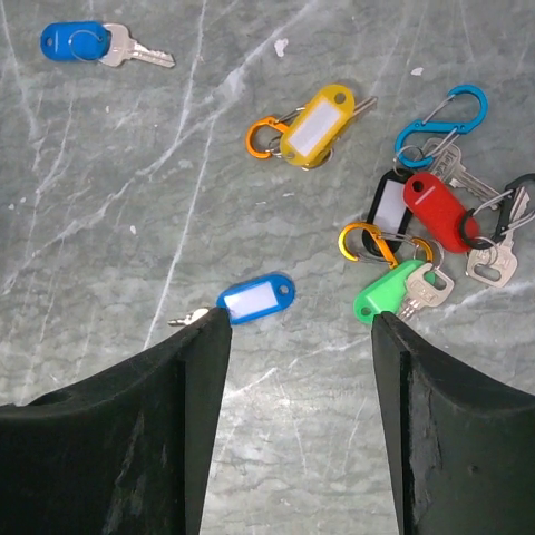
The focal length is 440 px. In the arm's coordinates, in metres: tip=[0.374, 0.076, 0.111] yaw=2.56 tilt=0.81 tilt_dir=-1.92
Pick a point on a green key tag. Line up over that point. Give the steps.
Green key tag: pixel (382, 295)
Going straight down, the gripper lands at: (355, 276)
Gap right in the image ≈ 0.016 m
Gap up in the image ≈ -0.008 m
Image right, in the arm's axes = (cos(yaw), sin(yaw)) = (cos(2.56), sin(2.56)) = (-0.836, 0.549)
Image up, in the arm's axes = (-sin(yaw), cos(yaw)) = (-0.549, -0.836)
Move = gap right × image right + gap up × image up = 0.016 × (-0.836, 0.549) + (-0.008) × (-0.549, -0.836) = (-0.009, 0.015) m
Target = tip + move = (0.374, 0.076) + (-0.009, 0.015) = (0.365, 0.091) m
Length of the move = √((-0.009)² + 0.015²) = 0.017 m
Already lined up (within 0.02 m)? 0.017 < 0.02, so yes
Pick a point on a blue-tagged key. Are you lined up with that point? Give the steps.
Blue-tagged key: pixel (66, 41)
Going straight down, the gripper lands at: (355, 276)
Gap right in the image ≈ -0.177 m
Gap up in the image ≈ 0.140 m
Image right, in the arm's axes = (cos(yaw), sin(yaw)) = (cos(2.56), sin(2.56)) = (-0.836, 0.549)
Image up, in the arm's axes = (-sin(yaw), cos(yaw)) = (-0.549, -0.836)
Move = gap right × image right + gap up × image up = -0.177 × (-0.836, 0.549) + 0.140 × (-0.549, -0.836) = (0.071, -0.214) m
Target = tip + move = (0.374, 0.076) + (0.071, -0.214) = (0.445, -0.138) m
Length of the move = √(0.071² + (-0.214)²) = 0.225 m
Lined up (within 0.02 m)? 0.225 ≥ 0.02, so no
